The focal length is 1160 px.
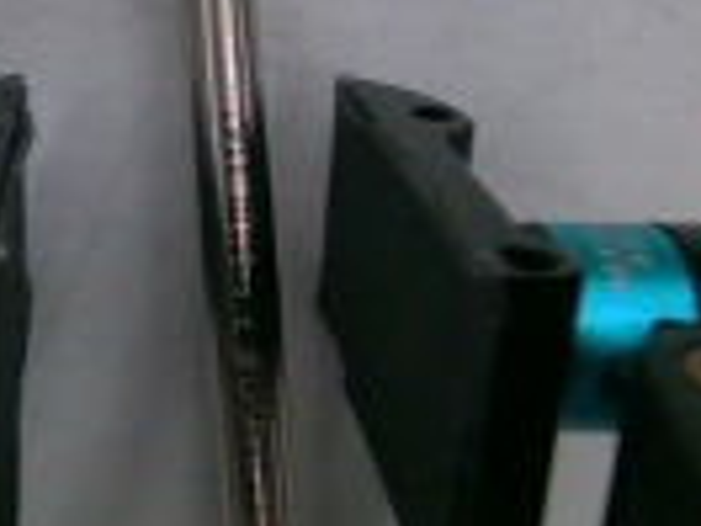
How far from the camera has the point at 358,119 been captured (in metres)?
0.089

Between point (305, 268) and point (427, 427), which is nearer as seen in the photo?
point (427, 427)

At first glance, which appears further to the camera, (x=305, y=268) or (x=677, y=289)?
(x=305, y=268)

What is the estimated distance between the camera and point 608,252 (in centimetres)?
8.3

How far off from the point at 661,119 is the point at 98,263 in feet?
0.183

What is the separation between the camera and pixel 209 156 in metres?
0.088

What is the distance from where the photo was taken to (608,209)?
0.120m

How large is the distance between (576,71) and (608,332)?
0.145 feet

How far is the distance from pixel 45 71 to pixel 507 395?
55mm

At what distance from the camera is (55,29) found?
4.14 inches

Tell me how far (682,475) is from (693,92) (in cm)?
6.0

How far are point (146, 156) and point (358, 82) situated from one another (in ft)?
0.070

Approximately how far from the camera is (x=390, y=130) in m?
0.087

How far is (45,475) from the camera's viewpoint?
110 millimetres

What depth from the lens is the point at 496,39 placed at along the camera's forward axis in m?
0.115

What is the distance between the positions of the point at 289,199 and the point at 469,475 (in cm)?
4.3

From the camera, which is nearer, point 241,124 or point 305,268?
point 241,124

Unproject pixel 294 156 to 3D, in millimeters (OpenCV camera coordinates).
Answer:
(-6, -10, 112)

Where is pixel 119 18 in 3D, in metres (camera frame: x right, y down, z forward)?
(-0.022, -0.023, 0.107)

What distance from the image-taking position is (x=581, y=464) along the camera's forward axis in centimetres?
11.0

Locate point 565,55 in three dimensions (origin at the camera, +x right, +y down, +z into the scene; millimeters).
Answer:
(20, -20, 117)
